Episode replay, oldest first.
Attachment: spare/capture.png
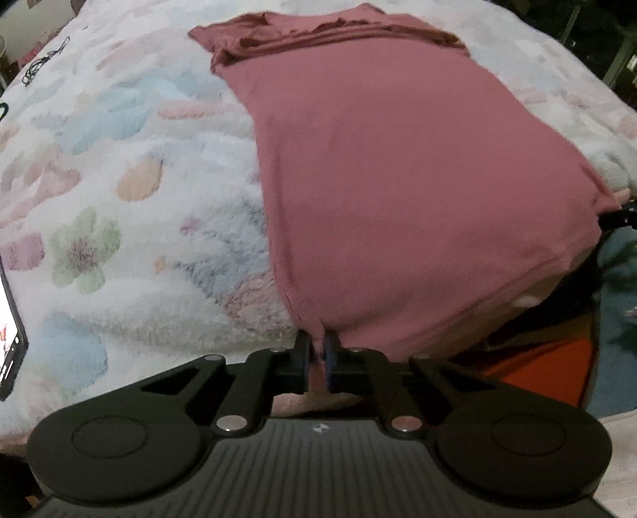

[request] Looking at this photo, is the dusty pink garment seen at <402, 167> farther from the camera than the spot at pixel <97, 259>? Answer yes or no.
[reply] Yes.
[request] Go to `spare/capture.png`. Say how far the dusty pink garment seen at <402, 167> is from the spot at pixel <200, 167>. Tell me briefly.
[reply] Around 5.5 inches, point to point.
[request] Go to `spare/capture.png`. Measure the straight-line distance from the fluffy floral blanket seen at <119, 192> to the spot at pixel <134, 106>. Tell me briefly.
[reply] ~6.2 inches
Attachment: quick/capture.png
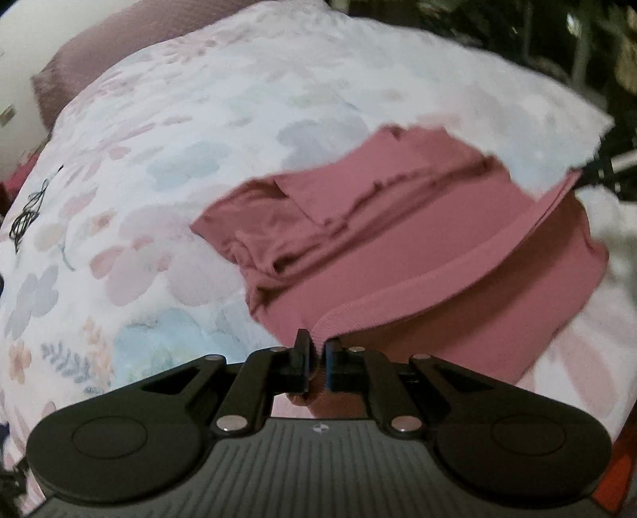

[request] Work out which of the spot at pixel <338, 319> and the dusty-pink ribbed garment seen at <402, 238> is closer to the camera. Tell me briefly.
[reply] The spot at pixel <338, 319>, it seems.
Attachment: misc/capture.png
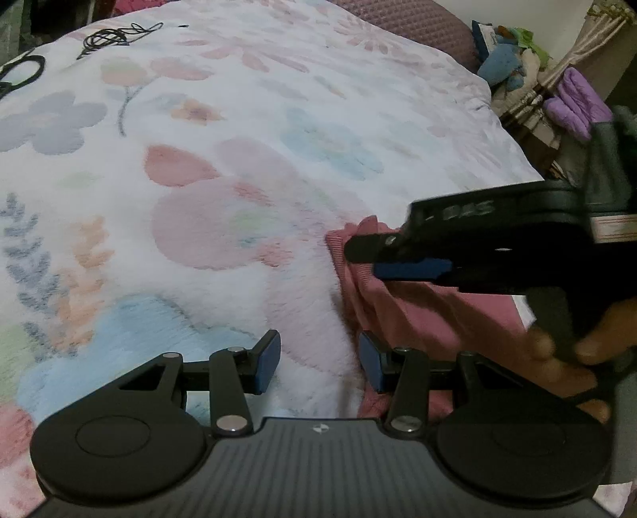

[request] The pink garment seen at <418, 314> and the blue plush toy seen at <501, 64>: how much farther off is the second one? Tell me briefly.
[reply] 44.0 inches more distance.
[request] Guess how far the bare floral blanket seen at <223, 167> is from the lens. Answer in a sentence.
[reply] I'd say 9.8 inches.
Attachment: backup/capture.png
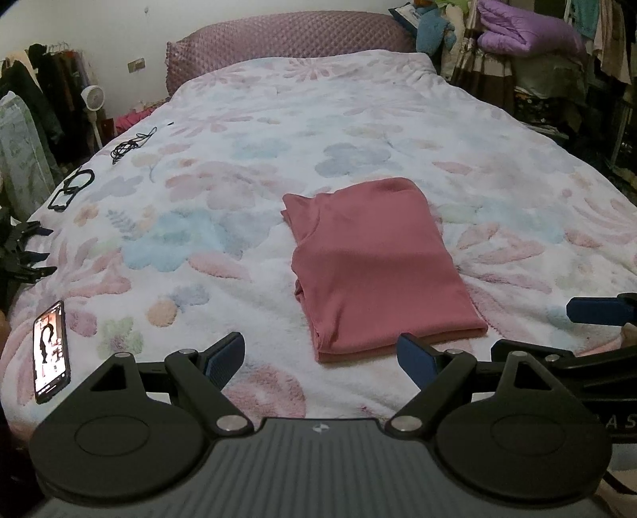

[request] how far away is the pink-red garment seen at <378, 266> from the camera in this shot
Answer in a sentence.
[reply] It's about 12.3 inches away.
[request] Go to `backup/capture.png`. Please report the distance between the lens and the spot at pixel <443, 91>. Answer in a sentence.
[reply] I'd say 44.8 inches.
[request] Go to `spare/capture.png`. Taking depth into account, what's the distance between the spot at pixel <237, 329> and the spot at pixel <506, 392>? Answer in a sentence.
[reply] The distance is about 5.0 inches.
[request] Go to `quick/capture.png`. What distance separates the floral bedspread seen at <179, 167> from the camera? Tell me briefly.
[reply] 18.5 inches or so.
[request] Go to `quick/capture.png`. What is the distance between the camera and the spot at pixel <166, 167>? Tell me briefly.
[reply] Depth: 18.7 inches.
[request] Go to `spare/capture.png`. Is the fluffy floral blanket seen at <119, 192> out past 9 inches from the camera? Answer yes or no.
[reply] No.
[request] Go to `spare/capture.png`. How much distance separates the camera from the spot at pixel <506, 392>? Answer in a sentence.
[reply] Its depth is about 2.5 inches.
